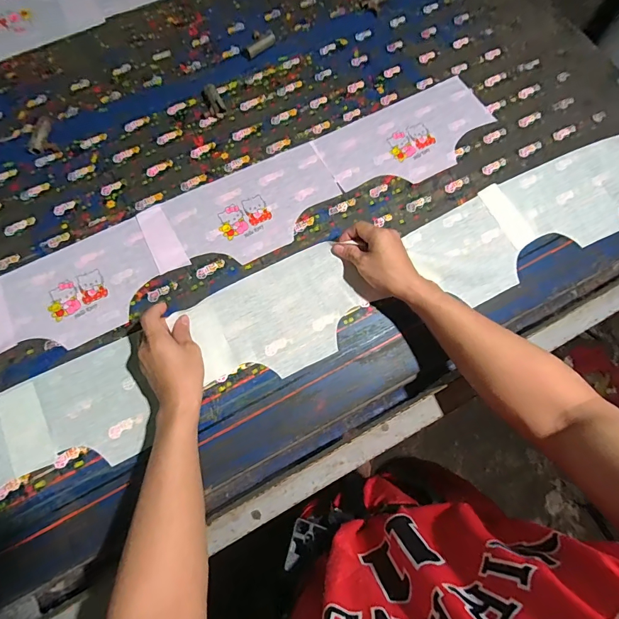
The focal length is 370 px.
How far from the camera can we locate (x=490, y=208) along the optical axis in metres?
0.597

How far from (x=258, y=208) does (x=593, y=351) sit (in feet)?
4.657

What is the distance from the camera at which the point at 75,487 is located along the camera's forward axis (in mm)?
470

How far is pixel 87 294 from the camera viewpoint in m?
0.544

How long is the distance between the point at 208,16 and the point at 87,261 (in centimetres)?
53.2

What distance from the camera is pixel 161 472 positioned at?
0.396m

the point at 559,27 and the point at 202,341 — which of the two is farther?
the point at 559,27

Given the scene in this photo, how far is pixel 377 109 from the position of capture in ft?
2.166

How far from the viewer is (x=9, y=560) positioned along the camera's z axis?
1.507ft

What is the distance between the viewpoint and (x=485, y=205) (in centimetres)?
59.8

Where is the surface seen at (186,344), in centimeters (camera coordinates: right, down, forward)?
(-15.8, 4.5, 47.8)

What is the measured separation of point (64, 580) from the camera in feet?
1.662

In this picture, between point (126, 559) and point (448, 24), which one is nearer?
point (126, 559)

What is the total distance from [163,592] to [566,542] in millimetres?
336

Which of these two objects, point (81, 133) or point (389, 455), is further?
point (389, 455)

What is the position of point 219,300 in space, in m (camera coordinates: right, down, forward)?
(-0.128, -0.013, 0.527)

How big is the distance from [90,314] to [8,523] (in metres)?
0.272

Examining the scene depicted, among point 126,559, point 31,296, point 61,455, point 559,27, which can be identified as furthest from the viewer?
point 559,27

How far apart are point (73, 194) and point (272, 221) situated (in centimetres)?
32.6

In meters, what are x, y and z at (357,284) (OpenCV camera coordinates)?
(0.071, -0.037, 0.547)

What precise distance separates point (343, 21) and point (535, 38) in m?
0.364

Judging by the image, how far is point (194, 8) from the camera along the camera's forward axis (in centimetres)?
72.0

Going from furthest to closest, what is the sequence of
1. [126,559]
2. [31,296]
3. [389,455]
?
[389,455] → [31,296] → [126,559]
